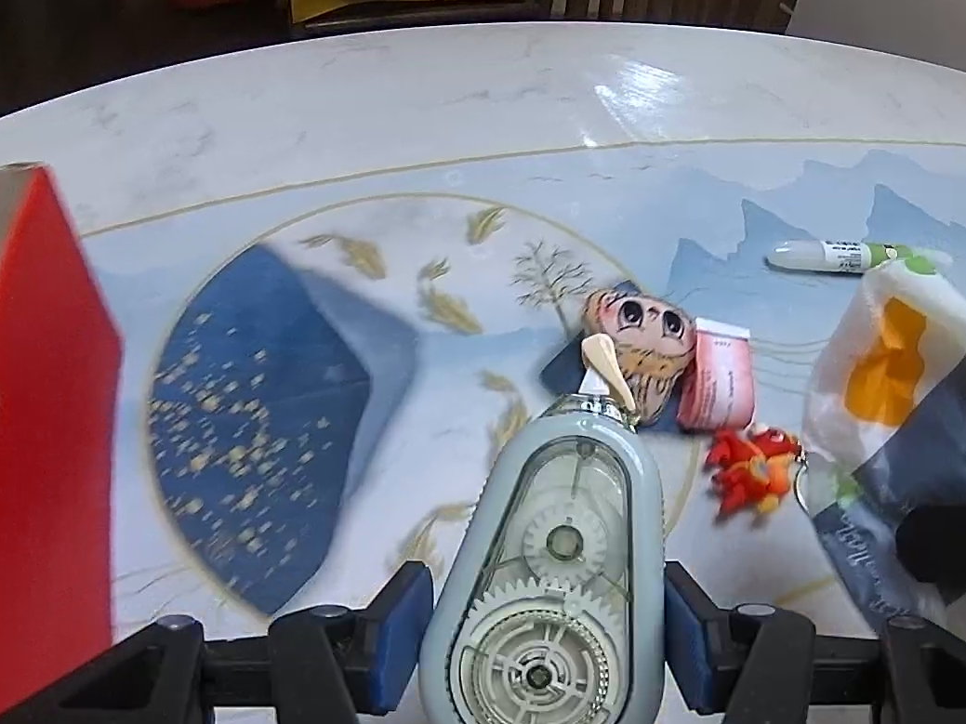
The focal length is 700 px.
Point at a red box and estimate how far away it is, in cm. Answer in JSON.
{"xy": [33, 443], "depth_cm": 17.9}
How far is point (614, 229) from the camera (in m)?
0.373
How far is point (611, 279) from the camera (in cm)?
35.0
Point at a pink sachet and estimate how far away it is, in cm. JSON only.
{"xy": [721, 388], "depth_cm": 28.8}
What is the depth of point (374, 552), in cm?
25.3
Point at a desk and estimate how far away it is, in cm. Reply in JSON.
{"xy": [382, 99], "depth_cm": 41.9}
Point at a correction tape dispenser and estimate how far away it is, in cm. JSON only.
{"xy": [549, 601], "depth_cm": 12.9}
